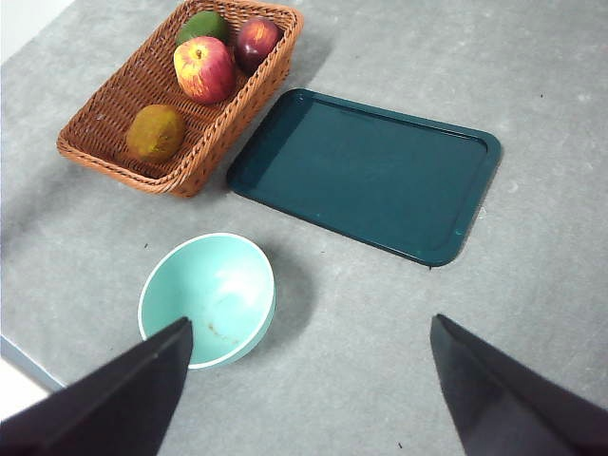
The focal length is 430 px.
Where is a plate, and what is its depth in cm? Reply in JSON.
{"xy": [366, 171], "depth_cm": 45.7}
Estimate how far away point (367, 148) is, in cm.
47.3
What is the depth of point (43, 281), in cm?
47.4
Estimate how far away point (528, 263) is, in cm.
37.8
